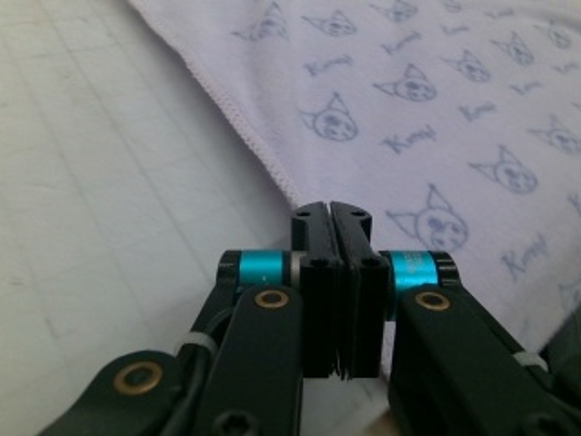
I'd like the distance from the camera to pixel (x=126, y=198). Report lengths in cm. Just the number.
12.4
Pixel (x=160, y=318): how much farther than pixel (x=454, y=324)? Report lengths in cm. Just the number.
4.0
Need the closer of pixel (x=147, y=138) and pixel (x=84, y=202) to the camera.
pixel (x=84, y=202)
